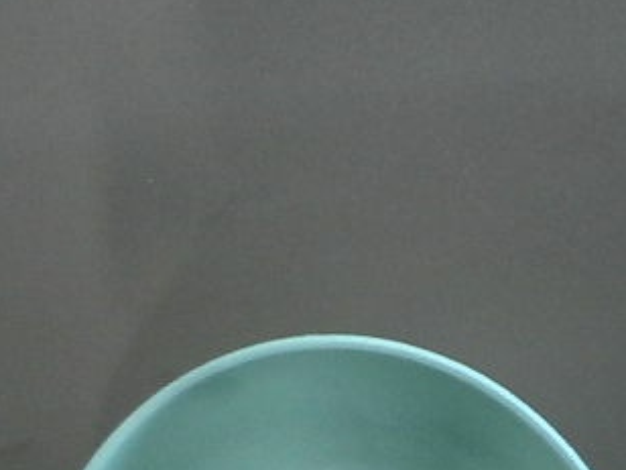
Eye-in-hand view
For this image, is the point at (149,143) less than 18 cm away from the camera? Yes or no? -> No.
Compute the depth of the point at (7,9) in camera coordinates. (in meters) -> 0.288 m.
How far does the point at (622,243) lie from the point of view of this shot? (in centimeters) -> 25.9 cm.
